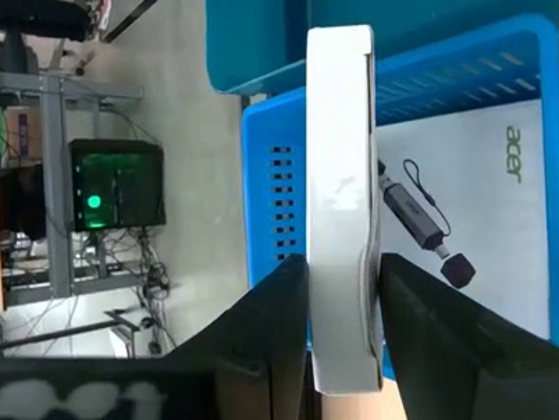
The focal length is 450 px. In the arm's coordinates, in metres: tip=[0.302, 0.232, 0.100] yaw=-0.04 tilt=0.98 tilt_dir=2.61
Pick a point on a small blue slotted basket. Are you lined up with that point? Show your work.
Small blue slotted basket: at (512, 178)
Spot straight below the gripper: (519, 256)
Offset right in the picture ≈ 0.002 m
Offset up in the picture ≈ 0.027 m
Picture right, in the arm's axes = (cos(yaw), sin(yaw)) = (cos(-0.04), sin(-0.04)) = (0.999, -0.040)
Picture up, in the arm's axes = (-sin(yaw), cos(yaw)) = (0.040, 0.999)
Move = offset right × picture right + offset up × picture up = 0.002 × (0.999, -0.040) + 0.027 × (0.040, 0.999) = (0.003, 0.027) m
Target = tip + move = (0.302, 0.232) + (0.003, 0.027) = (0.305, 0.259) m
Distance to move = √(0.003² + 0.027²) = 0.027 m
Lined up (within 0.02 m)? 0.027 ≥ 0.02, so no
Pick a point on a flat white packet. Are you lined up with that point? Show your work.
Flat white packet: at (338, 192)
Spot straight below the gripper: (519, 256)
Offset right in the picture ≈ 0.009 m (as if seen from straight overhead; perspective puts the point's pixel left of the landing spot)
Offset up in the picture ≈ 0.019 m
Picture right, in the arm's axes = (cos(yaw), sin(yaw)) = (cos(-0.04), sin(-0.04)) = (0.999, -0.040)
Picture up, in the arm's axes = (-sin(yaw), cos(yaw)) = (0.040, 0.999)
Move = offset right × picture right + offset up × picture up = 0.009 × (0.999, -0.040) + 0.019 × (0.040, 0.999) = (0.010, 0.019) m
Target = tip + move = (0.302, 0.232) + (0.010, 0.019) = (0.312, 0.251) m
Distance to move = √(0.010² + 0.019²) = 0.021 m
Lined up (within 0.02 m)? 0.021 ≥ 0.02, so no
